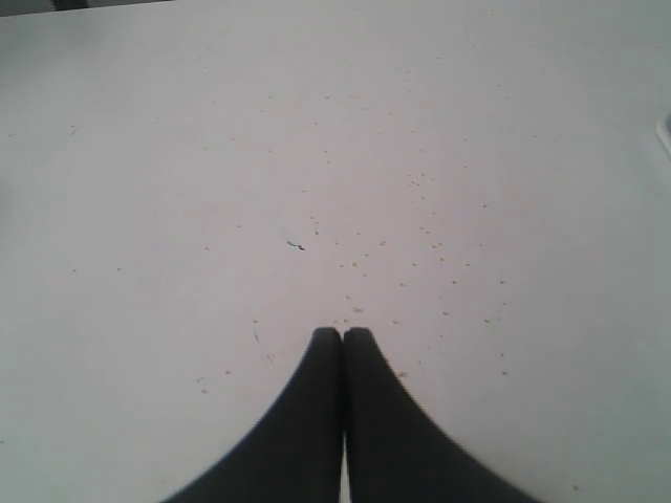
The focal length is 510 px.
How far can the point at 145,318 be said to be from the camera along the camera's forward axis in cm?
29.6

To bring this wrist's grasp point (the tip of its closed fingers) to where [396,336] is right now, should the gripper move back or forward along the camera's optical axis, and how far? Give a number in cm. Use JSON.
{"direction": "forward", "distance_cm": 15.3}

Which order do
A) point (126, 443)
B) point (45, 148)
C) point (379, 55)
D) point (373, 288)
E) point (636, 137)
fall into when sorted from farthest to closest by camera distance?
point (379, 55) > point (45, 148) > point (636, 137) > point (373, 288) > point (126, 443)

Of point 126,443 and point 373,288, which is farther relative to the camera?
point 373,288

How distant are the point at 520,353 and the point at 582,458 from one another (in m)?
0.053

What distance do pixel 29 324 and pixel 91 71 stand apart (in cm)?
32.4

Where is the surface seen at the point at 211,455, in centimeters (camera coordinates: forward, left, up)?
(23.6, 5.5, -10.3)

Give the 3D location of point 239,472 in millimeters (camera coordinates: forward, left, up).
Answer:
(65, 12, -30)

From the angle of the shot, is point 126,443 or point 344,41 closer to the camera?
point 126,443

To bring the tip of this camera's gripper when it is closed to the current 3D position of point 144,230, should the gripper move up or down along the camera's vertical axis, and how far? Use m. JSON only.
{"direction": "up", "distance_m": 0.031}

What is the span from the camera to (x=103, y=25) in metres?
0.615

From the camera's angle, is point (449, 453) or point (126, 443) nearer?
point (449, 453)

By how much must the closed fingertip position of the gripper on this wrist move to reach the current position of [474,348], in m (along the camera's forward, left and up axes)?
(0.145, -0.070, -0.029)

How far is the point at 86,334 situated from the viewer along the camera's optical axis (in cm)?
29.1

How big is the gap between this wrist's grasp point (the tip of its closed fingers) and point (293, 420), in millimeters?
42

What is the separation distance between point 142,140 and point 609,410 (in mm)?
379

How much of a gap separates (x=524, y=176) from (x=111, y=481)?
30.3cm

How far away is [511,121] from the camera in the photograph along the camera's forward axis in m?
0.410

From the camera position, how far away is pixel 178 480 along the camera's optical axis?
22.9 centimetres

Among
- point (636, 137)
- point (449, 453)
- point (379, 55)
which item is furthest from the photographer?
point (379, 55)

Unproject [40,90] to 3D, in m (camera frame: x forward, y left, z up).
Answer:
(0.509, 0.286, 0.135)

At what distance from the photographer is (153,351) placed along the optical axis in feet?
0.915

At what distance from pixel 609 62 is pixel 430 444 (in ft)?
1.602

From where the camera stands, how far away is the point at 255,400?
253mm

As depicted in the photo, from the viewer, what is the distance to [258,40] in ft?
1.824

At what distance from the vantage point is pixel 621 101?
41.7 centimetres

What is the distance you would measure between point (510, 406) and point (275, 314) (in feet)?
0.423
